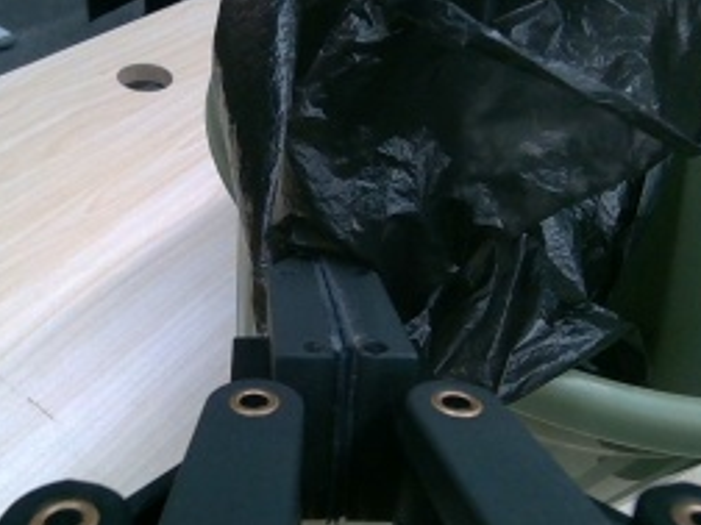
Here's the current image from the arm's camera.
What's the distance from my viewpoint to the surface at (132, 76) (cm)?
52.5cm
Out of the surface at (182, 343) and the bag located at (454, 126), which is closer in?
the bag located at (454, 126)
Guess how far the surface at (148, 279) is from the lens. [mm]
367mm
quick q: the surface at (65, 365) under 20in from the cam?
yes
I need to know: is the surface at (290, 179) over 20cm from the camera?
no
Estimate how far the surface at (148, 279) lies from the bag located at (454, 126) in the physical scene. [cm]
29.9cm
